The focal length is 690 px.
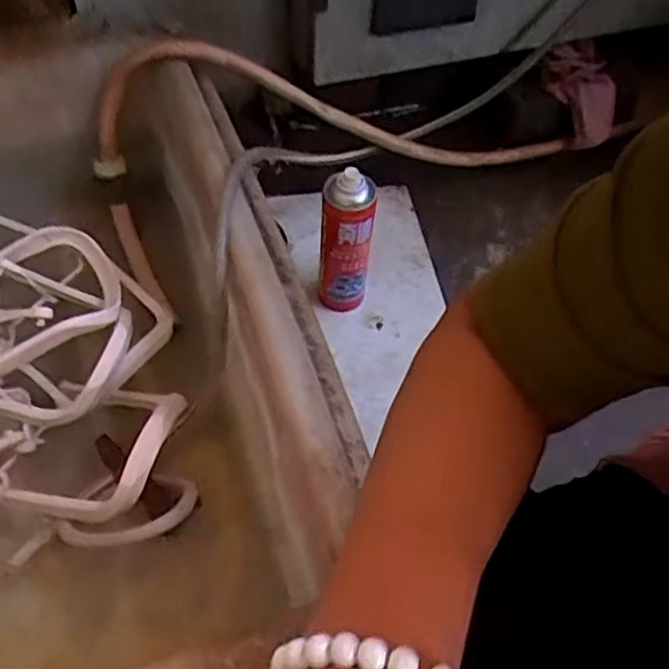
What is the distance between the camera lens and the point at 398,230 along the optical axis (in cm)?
119.9

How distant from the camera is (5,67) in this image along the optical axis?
0.910m

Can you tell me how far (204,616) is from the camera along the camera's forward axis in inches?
27.88

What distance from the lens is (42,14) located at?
96.0 cm

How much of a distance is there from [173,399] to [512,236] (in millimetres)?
648

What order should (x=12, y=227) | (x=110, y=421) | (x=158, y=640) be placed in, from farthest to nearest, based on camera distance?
(x=12, y=227), (x=110, y=421), (x=158, y=640)

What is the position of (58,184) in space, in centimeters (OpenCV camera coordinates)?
(-40.3, -21.9, 100.9)

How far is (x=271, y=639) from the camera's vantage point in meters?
0.509

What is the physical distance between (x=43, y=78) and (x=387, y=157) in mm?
578

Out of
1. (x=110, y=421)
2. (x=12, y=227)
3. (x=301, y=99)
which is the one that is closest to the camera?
(x=110, y=421)

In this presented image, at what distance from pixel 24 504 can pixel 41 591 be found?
0.341 ft

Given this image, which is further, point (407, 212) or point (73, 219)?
point (407, 212)

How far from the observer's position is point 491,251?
1.161m

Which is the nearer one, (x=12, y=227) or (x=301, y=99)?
(x=12, y=227)

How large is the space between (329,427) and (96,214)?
606mm

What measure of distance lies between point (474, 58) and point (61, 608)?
1.224 m

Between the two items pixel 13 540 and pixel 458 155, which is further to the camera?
pixel 458 155

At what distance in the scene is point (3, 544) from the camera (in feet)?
2.491

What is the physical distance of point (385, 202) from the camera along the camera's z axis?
3.933 ft

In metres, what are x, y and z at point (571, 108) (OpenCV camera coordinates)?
(0.449, -0.429, 1.314)

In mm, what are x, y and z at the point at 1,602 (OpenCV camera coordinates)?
(-361, 291, 750)

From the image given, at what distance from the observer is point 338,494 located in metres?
0.565

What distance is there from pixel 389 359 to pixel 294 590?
41.1cm
